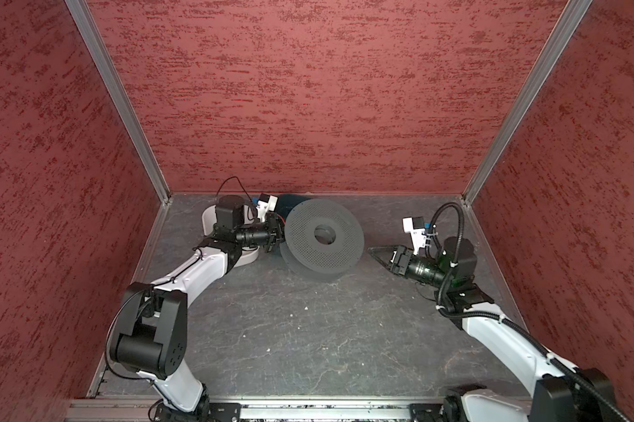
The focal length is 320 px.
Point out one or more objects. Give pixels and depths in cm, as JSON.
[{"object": "black cable spool", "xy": [322, 244], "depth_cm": 74.4}]
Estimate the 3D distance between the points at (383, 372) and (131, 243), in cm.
87.5
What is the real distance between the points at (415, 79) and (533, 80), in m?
0.324
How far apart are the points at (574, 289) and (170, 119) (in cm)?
122.9
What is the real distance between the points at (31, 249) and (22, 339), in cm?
18.2
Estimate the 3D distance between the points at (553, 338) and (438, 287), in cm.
45.4
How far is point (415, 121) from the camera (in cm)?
101.7
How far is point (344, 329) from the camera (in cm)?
91.0
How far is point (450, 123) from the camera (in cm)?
102.2
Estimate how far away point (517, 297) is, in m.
1.009
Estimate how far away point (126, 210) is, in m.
1.025
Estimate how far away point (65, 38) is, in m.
0.757
